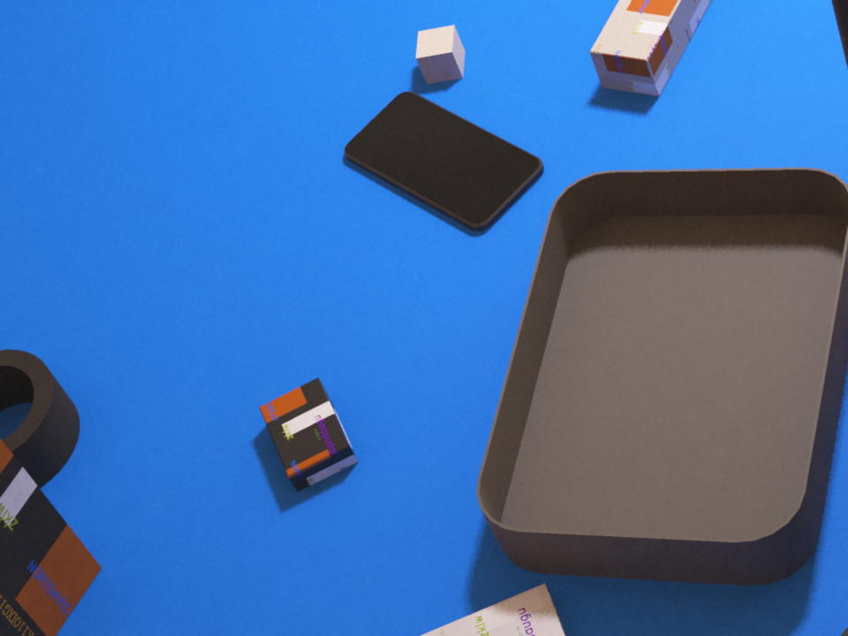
Prompt: Estimate the real-world distance between the block at [440, 54] and the phone at [444, 161].
Response: 0.10 meters.

Prompt: Estimate the real-world distance between the bin at [676, 378] and the box at [307, 435].
Response: 0.26 meters.

Prompt: Estimate the real-world distance between pixel [798, 206] and pixel [384, 445].
Response: 0.34 meters.

Prompt: Estimate the real-world distance between pixel [70, 551] and pixel [677, 361].
Response: 0.44 meters.

Prompt: Estimate the real-world distance between pixel [821, 437] and pixel [732, 479].
Response: 0.07 meters.

Prompt: what depth is the block at [440, 54] at
Response: 1.75 meters.

